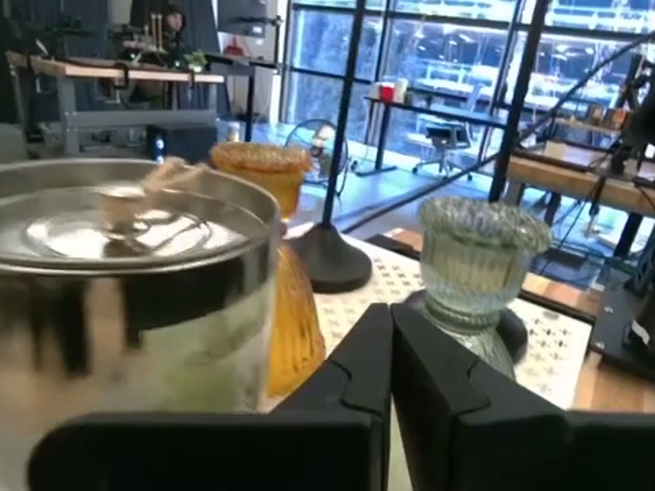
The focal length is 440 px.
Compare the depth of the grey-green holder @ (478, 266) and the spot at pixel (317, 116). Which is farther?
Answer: The spot at pixel (317, 116).
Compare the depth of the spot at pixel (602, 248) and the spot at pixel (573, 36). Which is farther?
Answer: The spot at pixel (573, 36).
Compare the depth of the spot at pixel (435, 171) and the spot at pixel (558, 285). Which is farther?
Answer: The spot at pixel (435, 171).
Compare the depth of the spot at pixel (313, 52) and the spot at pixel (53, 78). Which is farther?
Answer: The spot at pixel (313, 52).
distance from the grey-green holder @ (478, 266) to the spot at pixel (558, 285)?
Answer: 62 cm.
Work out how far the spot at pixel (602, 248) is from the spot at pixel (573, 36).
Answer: 213 cm.
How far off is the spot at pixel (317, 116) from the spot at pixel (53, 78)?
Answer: 229 cm.
